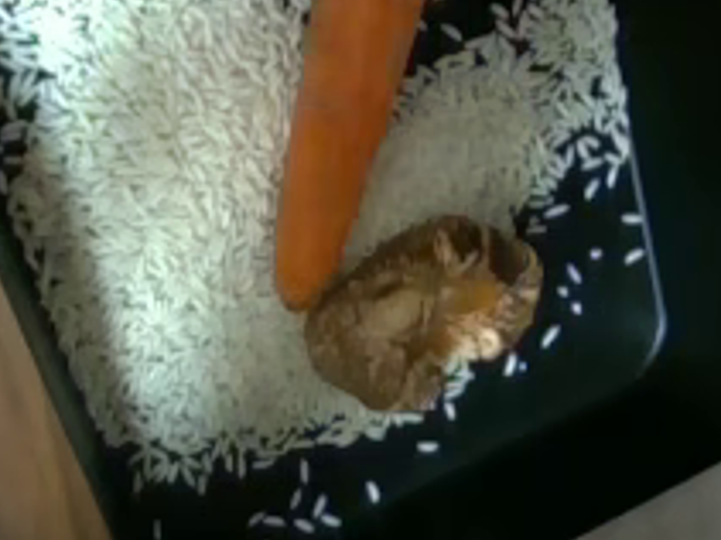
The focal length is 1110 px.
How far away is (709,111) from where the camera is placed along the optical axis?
305 millimetres

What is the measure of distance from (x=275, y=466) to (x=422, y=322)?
0.190 feet

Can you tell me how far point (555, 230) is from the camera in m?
0.320

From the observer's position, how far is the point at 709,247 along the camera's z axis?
1.062ft

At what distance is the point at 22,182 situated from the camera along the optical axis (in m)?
0.251

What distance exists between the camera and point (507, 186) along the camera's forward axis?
308mm

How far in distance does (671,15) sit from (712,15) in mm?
11

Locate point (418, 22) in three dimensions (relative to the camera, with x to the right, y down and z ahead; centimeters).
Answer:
(1.3, -6.1, 28.6)

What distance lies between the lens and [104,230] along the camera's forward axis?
0.861ft

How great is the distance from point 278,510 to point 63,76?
0.130m

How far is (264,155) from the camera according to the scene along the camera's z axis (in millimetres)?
276

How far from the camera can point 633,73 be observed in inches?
12.43

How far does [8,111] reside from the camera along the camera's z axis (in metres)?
0.246

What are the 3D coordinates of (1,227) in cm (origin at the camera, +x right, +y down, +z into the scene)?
(-8.3, -1.0, 25.0)

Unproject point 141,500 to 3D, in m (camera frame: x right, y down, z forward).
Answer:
(-0.058, 0.061, 0.284)

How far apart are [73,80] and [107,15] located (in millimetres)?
17

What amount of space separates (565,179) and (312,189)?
0.083m
